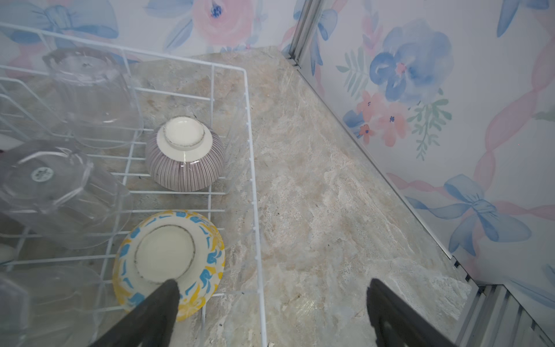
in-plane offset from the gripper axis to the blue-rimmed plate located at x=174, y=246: left by 0.099 meters, down by 0.060 meters
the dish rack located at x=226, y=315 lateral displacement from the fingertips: left by 0.058 meters
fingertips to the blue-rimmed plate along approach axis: 0.088 meters
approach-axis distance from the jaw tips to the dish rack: 0.089 meters
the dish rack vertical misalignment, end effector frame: down by 0.173 meters
